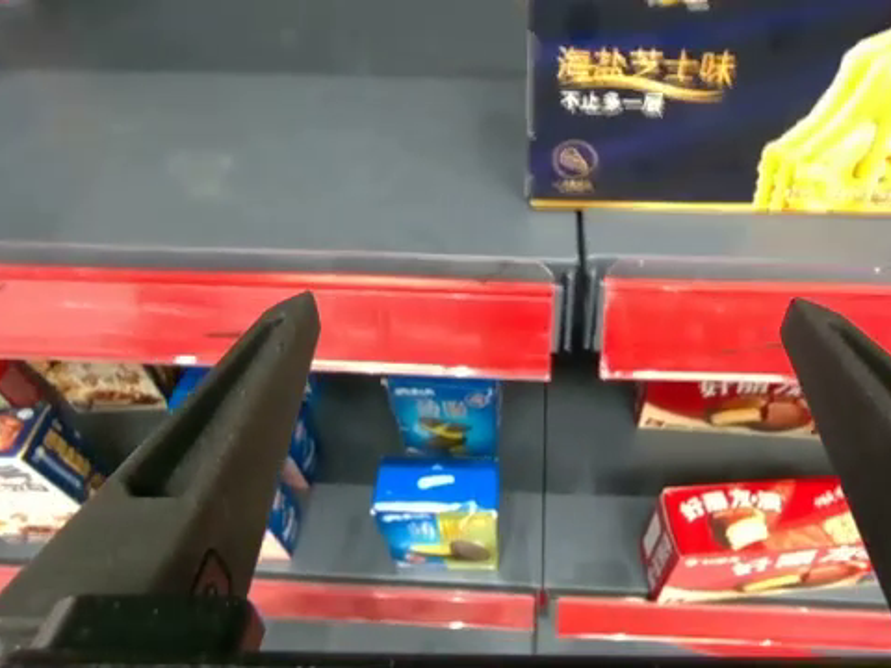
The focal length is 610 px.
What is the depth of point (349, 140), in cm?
28.5
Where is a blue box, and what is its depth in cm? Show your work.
Position in the image: (433, 509)
Edge pixels: (372, 513), (496, 513)
Size in the image = 496 - 372 = 124 px
Actual size ≈ 9.6 cm
Distance = focal length * actual size / size in the image = 610 * 9.6 / 124 = 47.2 cm
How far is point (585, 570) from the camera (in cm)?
55.1
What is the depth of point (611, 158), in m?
0.23
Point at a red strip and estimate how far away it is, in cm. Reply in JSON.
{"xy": [162, 316], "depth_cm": 24.3}
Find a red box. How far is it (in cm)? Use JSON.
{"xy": [747, 539], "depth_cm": 46.1}
